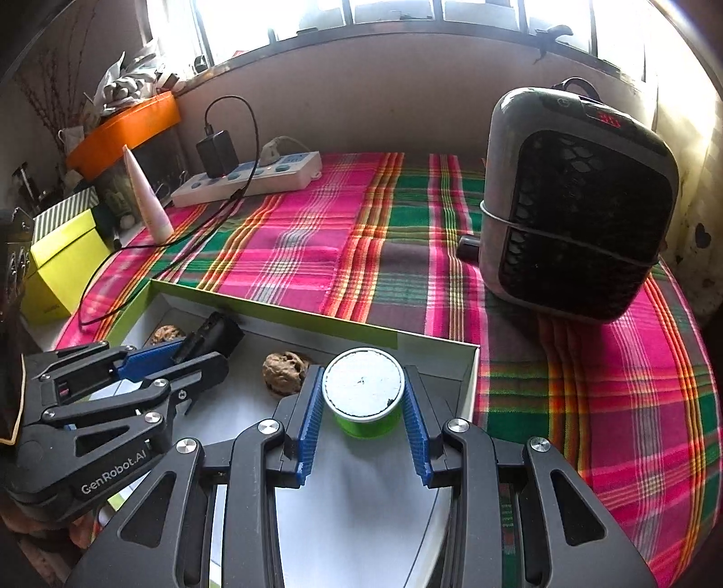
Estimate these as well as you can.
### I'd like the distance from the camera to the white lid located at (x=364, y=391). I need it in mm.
About 106mm.

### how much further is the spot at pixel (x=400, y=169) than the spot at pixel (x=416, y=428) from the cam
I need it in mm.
About 241mm.

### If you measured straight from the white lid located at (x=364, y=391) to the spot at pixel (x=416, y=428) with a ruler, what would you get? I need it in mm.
About 31mm.

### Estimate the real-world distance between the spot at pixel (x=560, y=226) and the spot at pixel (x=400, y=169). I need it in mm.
About 257mm.

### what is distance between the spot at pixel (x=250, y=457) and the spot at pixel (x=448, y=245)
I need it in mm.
About 200mm.

